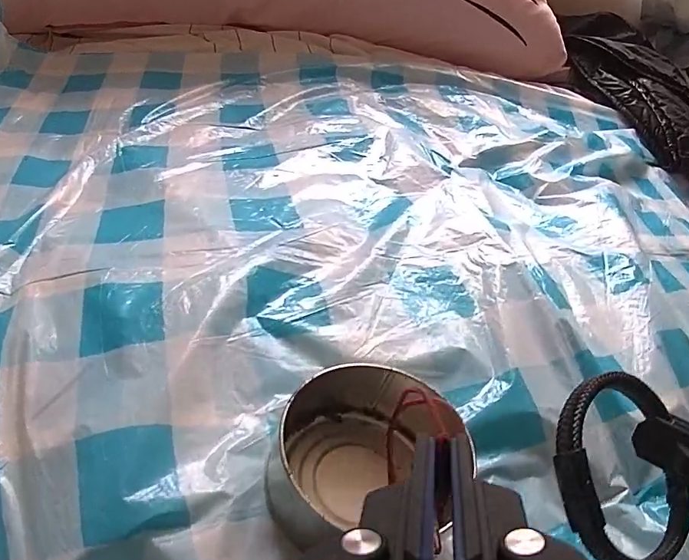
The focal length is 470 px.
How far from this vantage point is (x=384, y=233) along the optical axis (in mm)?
397

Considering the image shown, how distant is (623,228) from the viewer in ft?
1.546

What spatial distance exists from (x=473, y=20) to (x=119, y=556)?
88.7cm

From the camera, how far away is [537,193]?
0.552 metres

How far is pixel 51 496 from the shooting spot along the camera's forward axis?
0.182 m

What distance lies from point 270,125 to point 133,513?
1.447 feet

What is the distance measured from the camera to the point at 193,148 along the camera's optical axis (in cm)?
45.5

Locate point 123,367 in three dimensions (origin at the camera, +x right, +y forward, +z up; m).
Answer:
(-0.126, 0.240, -0.044)

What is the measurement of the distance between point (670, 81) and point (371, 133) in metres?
0.814

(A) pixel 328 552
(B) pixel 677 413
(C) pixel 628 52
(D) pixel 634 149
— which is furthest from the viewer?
(C) pixel 628 52

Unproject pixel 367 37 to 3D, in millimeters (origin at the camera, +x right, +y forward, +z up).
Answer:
(20, 745, 422)

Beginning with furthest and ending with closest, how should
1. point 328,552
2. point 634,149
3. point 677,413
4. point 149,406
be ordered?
point 634,149 > point 677,413 > point 149,406 > point 328,552

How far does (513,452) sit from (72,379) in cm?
26.8

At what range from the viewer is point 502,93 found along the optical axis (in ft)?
2.462

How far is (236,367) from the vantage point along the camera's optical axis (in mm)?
266

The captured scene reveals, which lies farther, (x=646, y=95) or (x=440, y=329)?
(x=646, y=95)

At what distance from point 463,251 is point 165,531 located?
0.305 metres

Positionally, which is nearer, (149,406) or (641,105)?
(149,406)

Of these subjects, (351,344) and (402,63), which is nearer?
(351,344)

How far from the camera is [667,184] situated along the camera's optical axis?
71.7cm

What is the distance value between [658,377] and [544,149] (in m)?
0.410

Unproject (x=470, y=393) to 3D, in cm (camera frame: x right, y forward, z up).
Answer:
(8.0, 28.7, -7.3)

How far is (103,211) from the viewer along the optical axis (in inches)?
13.92
